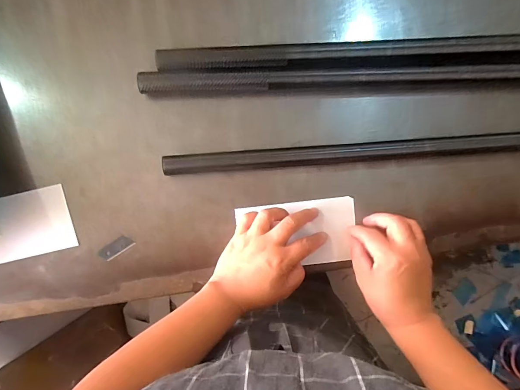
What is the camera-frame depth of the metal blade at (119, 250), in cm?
42.3
